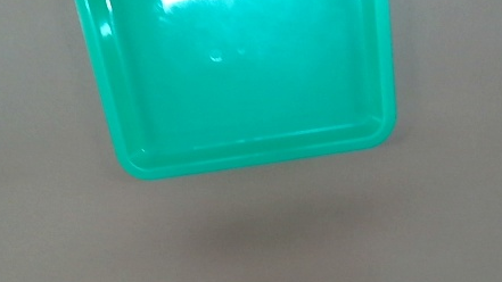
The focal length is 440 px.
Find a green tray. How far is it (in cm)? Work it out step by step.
Position in the image: (238, 38)
Edges: (92, 62), (388, 17)
Size in the image = sqrt((388 - 92)^2 + (62 - 17)^2) = 299 px
Real size ≈ 32.7 cm
Depth = focal length * real size / size in the image = 440 * 32.7 / 299 = 48.1 cm
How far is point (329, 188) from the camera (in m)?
0.561
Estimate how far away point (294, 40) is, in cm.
50.5
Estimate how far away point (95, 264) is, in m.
0.601
